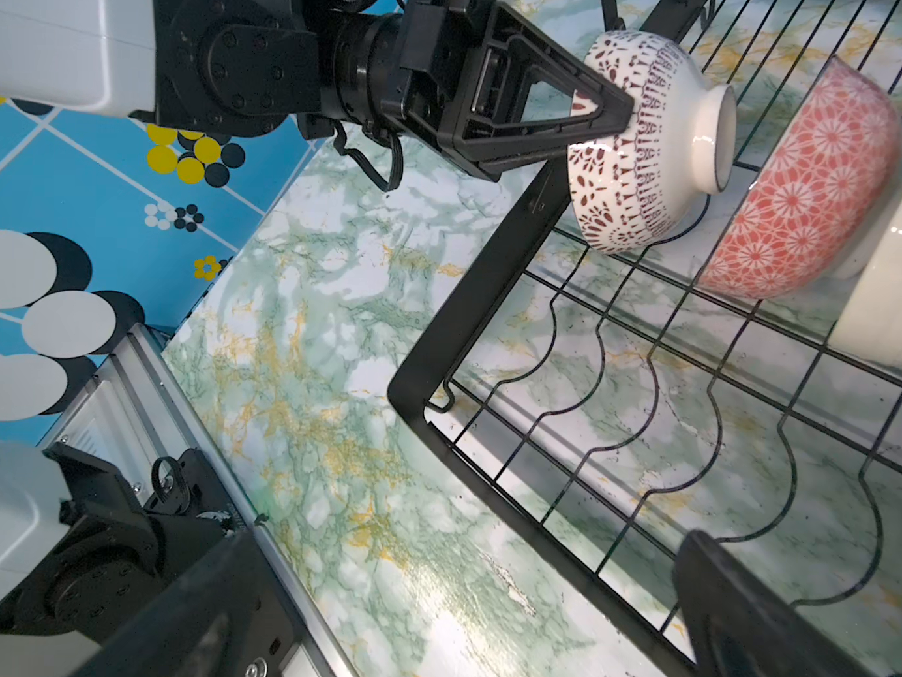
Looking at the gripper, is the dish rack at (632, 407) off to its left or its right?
right
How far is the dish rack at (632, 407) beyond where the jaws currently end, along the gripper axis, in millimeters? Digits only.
157
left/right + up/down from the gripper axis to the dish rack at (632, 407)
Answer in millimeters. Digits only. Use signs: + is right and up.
[109, -86]
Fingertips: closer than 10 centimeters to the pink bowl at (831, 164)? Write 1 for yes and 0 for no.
0
